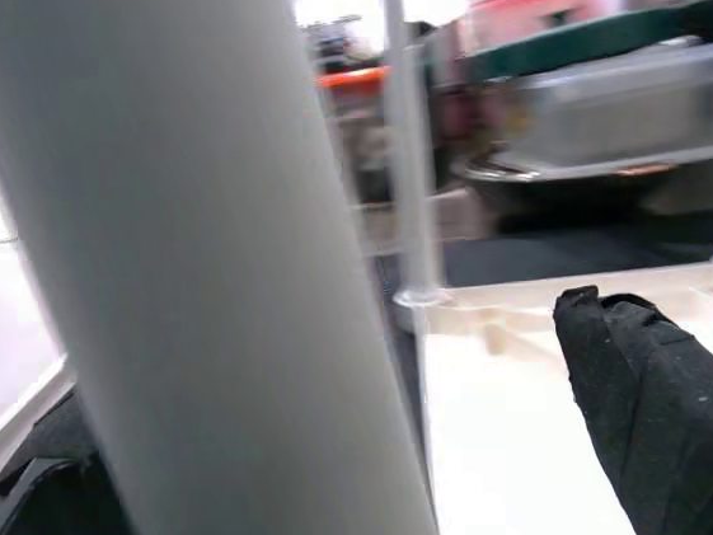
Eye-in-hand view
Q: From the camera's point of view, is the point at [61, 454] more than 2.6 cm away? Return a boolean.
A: True
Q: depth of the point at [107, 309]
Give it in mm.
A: 60
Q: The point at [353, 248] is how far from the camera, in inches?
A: 2.4
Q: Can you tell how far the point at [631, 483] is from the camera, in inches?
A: 2.9
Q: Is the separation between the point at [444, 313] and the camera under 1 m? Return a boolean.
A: True
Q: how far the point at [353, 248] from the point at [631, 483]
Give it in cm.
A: 5.3
